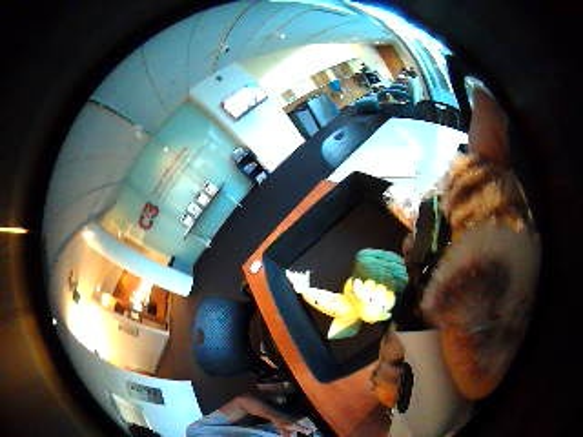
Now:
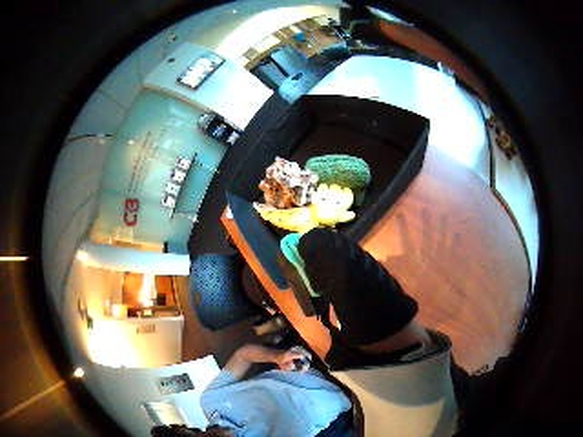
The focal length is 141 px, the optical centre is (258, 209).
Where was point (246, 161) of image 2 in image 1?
[290, 227]
